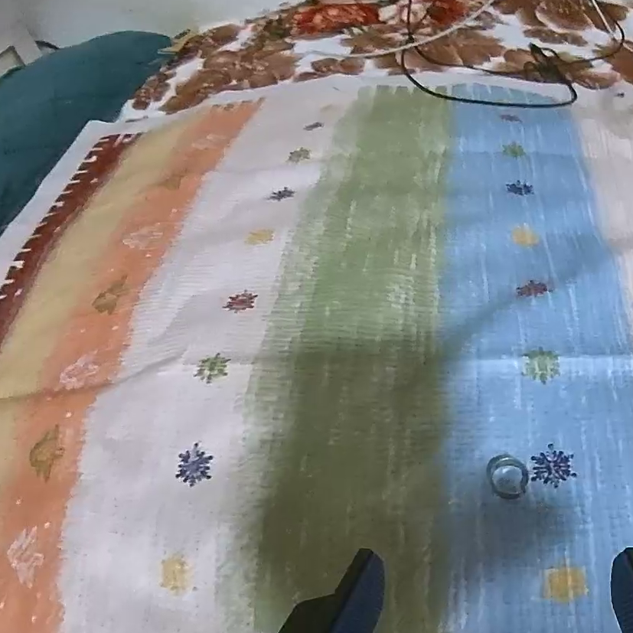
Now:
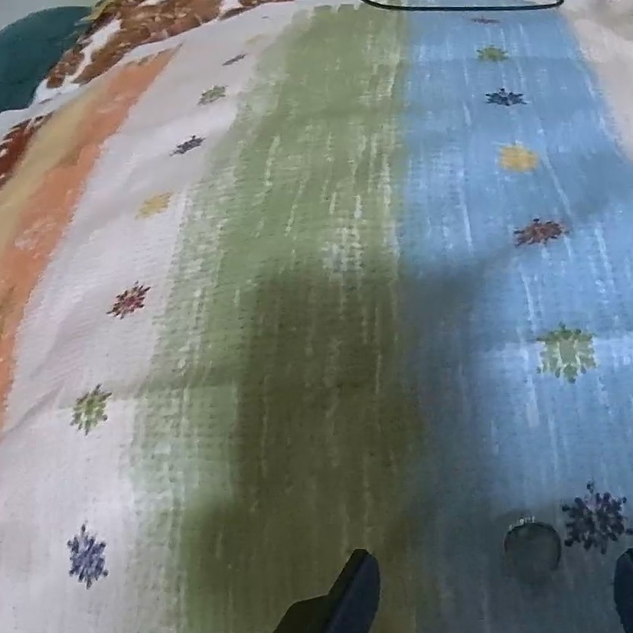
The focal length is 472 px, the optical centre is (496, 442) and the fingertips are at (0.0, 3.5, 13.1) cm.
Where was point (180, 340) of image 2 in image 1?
[284, 333]
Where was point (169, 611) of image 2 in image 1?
[261, 500]
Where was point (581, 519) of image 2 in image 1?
[543, 465]
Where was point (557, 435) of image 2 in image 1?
[532, 413]
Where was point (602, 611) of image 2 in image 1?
[554, 528]
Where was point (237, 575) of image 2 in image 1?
[315, 481]
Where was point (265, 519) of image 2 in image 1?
[338, 449]
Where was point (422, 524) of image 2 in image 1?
[440, 460]
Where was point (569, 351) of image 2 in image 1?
[543, 364]
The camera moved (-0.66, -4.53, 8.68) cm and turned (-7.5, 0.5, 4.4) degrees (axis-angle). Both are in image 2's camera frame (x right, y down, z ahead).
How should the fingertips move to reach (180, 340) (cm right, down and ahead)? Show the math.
In image 1: (284, 333)
Lens distortion: too large to triangulate
Estimated depth ≈ 15.3 cm
Right of the camera ≈ -12.5 cm
Down from the camera ≈ -4.1 cm
Offset = (right, down, depth) − fingertips = (-12.5, -4.1, 15.3) − (0.0, 3.5, 13.1) = (-12.5, -7.6, 2.2) cm
Between the fingers? no
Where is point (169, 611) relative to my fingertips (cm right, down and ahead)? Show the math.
In image 1: (261, 500)
Lens distortion: too large to triangulate
Estimated depth ≈ 12.1 cm
Right of the camera ≈ -10.8 cm
Down from the camera ≈ 5.6 cm
Offset = (right, down, depth) − fingertips = (-10.8, 5.6, 12.1) − (0.0, 3.5, 13.1) = (-10.8, 2.1, -1.0) cm
Between the fingers? no
